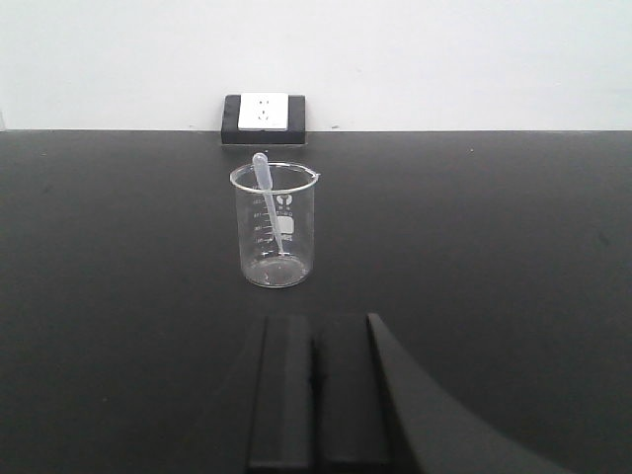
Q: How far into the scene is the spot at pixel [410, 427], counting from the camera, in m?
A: Its depth is about 0.073 m.
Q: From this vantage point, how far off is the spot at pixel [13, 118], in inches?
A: Roughly 36.2 in.
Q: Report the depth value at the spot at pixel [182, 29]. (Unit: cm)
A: It's about 85.4 cm away.
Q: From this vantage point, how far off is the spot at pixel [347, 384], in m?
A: That's 0.091 m.
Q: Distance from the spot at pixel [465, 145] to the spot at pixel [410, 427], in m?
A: Close to 0.822 m.
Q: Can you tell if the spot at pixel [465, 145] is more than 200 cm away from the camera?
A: nope
